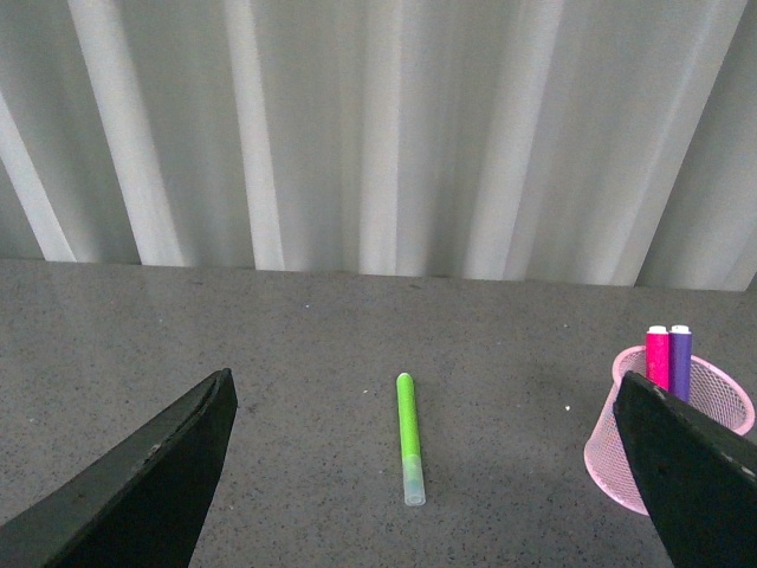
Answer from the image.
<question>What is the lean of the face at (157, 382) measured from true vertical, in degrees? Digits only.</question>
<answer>90</answer>
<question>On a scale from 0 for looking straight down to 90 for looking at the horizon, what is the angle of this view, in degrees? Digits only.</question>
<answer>59</answer>
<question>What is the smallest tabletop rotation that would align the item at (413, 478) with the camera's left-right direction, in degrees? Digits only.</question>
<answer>89</answer>
